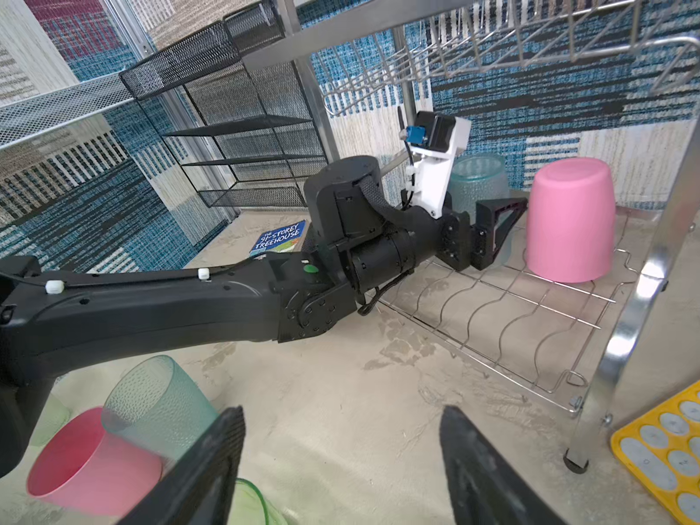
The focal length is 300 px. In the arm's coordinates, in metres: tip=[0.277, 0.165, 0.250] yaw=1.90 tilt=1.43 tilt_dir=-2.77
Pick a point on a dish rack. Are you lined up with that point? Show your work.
Dish rack: pixel (681, 195)
Spot straight below the gripper: below the image
Offset right in the image ≈ 0.182 m
Offset up in the image ≈ 0.094 m
Image right, in the arm's axes = (cos(yaw), sin(yaw)) = (cos(1.90), sin(1.90)) = (-0.323, 0.946)
Image up, in the arm's axes = (-sin(yaw), cos(yaw)) = (-0.946, -0.323)
Move = offset right × image right + offset up × image up = 0.182 × (-0.323, 0.946) + 0.094 × (-0.946, -0.323) = (-0.148, 0.142) m
New position = tip + move = (0.277, 0.165) + (-0.148, 0.142) = (0.129, 0.307) m
Length of the move = √((-0.148)² + 0.142²) = 0.205 m
Lined up (within 0.02 m)? 0.205 ≥ 0.02, so no
